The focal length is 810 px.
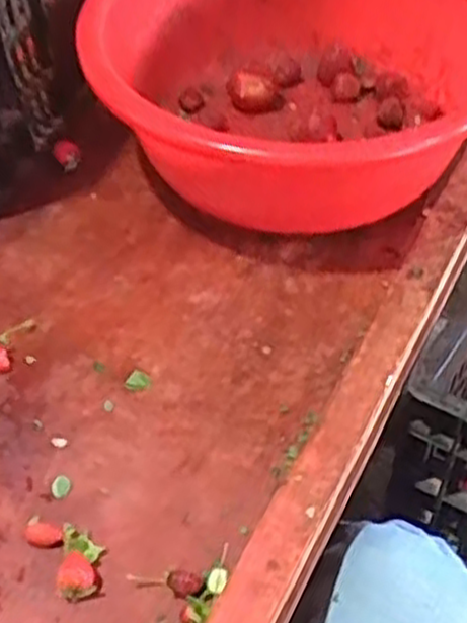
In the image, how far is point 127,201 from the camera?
0.650 meters

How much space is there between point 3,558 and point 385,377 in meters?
0.248

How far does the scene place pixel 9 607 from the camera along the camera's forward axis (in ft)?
1.416

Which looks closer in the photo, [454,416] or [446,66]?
[454,416]

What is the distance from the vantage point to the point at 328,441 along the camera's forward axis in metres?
0.470

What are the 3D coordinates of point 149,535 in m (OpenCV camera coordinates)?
(-0.048, 0.128, 0.460)

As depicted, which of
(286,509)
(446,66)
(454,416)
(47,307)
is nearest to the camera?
(286,509)

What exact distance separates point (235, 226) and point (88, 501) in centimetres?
24.1

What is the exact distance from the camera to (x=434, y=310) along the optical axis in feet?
1.787

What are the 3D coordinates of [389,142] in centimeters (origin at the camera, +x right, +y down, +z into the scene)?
(9.9, -10.6, 51.7)

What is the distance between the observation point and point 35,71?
2.132ft

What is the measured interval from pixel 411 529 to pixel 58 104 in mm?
439

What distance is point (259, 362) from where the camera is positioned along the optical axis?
538mm

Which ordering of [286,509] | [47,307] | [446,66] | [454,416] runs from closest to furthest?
[286,509]
[454,416]
[47,307]
[446,66]

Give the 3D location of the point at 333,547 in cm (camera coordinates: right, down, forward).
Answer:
(6.3, 14.8, 49.8)

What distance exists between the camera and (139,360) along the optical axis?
544 mm

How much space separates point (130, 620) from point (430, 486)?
257 millimetres

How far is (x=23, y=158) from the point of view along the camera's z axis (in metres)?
0.642

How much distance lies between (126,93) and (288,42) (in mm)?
261

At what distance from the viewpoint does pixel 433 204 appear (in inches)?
24.19

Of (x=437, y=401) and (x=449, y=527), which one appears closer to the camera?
(x=437, y=401)

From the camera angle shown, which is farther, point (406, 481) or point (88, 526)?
point (406, 481)

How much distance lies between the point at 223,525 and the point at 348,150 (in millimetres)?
240
